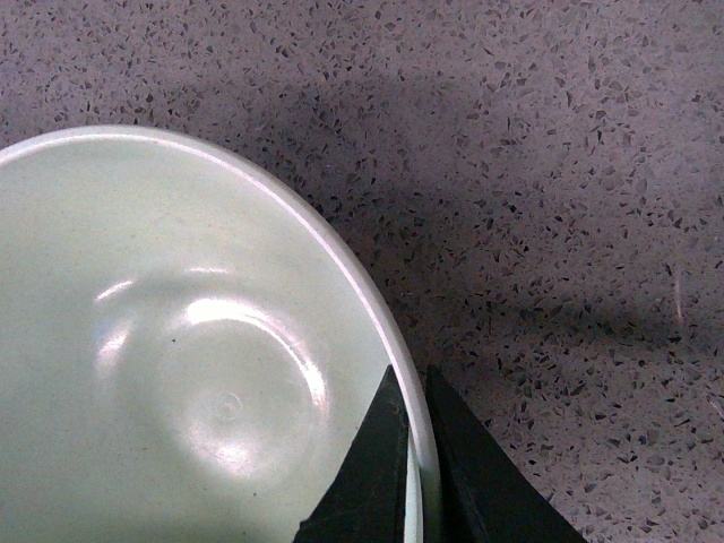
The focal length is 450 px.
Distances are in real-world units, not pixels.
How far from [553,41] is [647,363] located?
9.2 cm

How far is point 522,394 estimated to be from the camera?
0.12 m

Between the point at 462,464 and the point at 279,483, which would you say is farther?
the point at 279,483

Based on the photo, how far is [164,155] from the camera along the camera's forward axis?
8.5 cm

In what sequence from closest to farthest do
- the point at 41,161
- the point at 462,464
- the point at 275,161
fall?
the point at 462,464 → the point at 41,161 → the point at 275,161

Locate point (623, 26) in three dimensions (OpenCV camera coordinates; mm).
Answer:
(72, -69, 122)

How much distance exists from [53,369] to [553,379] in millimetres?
144

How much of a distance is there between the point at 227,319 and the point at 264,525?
2.40 inches

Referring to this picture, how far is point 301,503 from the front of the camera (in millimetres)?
128

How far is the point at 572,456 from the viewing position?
120 mm

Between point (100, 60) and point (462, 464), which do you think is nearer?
point (462, 464)

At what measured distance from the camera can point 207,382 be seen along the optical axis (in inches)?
5.32

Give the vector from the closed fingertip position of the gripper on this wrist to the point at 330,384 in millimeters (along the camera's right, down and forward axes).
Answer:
(-17, 7, 26)

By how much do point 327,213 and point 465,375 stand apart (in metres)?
0.06

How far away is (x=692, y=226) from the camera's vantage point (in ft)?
0.38

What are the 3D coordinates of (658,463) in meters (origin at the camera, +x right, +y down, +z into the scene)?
(0.077, 0.049, 0.116)

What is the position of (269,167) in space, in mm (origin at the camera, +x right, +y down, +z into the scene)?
(-29, -34, 140)

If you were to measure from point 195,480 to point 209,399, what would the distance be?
2.5 cm

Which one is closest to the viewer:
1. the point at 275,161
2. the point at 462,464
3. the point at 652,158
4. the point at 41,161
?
the point at 462,464

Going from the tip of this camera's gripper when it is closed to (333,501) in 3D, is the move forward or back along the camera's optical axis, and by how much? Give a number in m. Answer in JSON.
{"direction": "back", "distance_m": 0.038}

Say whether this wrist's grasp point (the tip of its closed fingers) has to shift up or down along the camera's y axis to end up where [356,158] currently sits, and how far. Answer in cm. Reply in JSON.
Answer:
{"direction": "up", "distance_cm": 5.8}

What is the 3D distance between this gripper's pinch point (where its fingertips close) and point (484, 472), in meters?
0.04

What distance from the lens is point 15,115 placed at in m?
0.16

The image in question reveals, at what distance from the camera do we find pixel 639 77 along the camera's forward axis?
0.397ft

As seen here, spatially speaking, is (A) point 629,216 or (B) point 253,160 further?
(B) point 253,160

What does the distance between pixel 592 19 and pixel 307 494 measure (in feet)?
0.51

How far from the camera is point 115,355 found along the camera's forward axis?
0.14 meters
